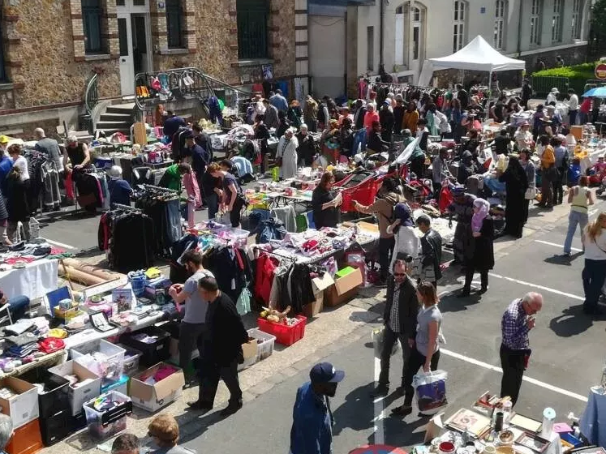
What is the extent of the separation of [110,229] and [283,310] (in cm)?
373

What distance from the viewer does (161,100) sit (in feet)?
72.0

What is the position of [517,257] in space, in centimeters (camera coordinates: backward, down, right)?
(-1374, 56, 392)

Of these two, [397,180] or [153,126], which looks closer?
[397,180]

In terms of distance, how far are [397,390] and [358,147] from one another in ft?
34.7

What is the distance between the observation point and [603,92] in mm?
22336

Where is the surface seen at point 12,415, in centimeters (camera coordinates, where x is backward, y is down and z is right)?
(-790, 184, -282)

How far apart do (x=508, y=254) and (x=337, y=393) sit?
5.88 metres

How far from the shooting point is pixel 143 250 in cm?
1233

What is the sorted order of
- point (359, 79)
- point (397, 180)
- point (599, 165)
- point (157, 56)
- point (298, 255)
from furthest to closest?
1. point (359, 79)
2. point (157, 56)
3. point (599, 165)
4. point (397, 180)
5. point (298, 255)

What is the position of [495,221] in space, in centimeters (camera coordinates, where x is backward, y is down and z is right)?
(-1483, -10, 379)

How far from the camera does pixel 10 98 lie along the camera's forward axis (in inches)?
764

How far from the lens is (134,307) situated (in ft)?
32.9

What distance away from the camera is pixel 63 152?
18.5 m

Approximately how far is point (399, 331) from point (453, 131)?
1391cm

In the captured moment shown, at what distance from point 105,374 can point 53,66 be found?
13386 millimetres

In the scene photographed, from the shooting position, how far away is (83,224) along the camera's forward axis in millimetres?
15441

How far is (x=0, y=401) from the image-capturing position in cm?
794

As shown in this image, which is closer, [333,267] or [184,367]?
[184,367]

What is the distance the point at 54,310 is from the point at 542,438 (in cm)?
611

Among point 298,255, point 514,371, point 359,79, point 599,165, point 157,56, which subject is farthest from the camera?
point 359,79

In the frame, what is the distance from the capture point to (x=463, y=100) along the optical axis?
2491 centimetres

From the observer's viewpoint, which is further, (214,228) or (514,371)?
(214,228)
